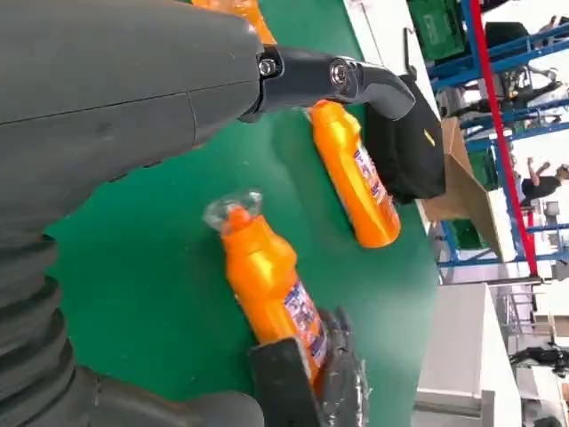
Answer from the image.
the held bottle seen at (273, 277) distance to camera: 39 cm
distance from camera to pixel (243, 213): 38 cm
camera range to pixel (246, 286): 39 cm
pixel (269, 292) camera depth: 39 cm
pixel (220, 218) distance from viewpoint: 39 cm
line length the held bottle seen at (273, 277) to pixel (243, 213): 7 cm
